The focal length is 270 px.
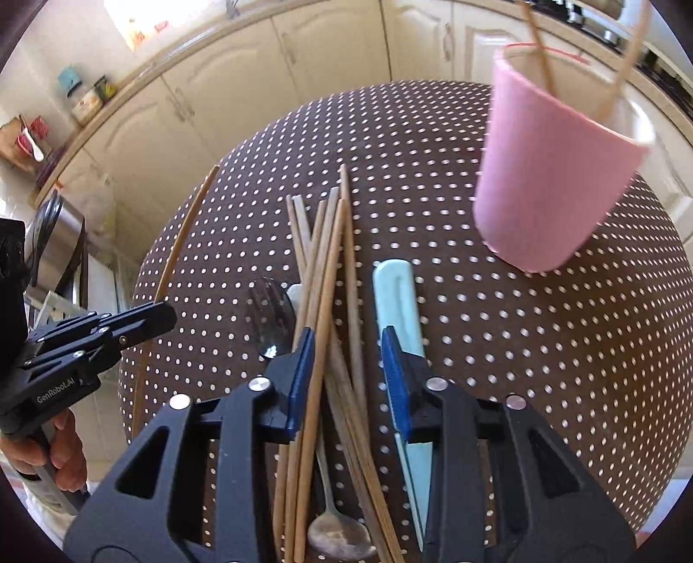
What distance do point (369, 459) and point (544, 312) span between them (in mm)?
128

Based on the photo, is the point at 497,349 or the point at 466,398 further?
the point at 497,349

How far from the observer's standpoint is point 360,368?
132mm

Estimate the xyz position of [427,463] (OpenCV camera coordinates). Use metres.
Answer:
(0.040, 0.098, 0.103)

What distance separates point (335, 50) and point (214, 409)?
1.134 metres

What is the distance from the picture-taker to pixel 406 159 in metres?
0.195

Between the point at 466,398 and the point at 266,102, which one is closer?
the point at 466,398

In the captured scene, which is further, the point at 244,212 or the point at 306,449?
the point at 244,212

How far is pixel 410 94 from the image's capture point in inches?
9.40

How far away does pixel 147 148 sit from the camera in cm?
74.6

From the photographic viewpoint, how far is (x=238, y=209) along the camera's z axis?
205 millimetres

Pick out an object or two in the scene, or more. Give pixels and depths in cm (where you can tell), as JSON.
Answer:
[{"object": "metal spoon", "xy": [334, 533]}, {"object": "table", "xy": [520, 329], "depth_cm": 12.6}, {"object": "pale blue sheathed knife", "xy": [396, 299], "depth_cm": 13.9}, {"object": "pink holder", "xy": [550, 173], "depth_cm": 8.0}]

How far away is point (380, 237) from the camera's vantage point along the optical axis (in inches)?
6.62

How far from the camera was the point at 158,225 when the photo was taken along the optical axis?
107.0cm

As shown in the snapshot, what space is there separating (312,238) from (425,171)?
0.098 metres

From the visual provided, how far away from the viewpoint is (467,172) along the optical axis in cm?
17.9

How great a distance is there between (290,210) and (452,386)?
0.515ft

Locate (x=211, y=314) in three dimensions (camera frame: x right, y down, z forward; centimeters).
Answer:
(-9.5, 3.3, 16.7)
